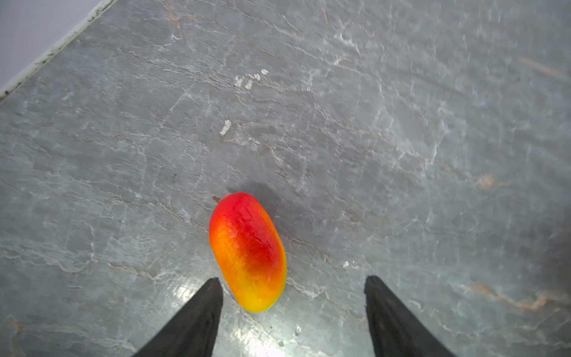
> Find a mango. Give the pixel, then the depth in inches.
(x=247, y=251), 5.2 in
> i need the depth for the spot at pixel (x=516, y=28)
I need it in inches. Digits only.
10.3
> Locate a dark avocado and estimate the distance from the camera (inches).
dark avocado not found
> What's the depth to the spot at pixel (x=241, y=116)? I need it in inches. Digits only.
7.7
> I want to know how far the tabletop at (x=401, y=123) is from the spot at pixel (x=428, y=24). I need it in inches. Digits only.
5.4
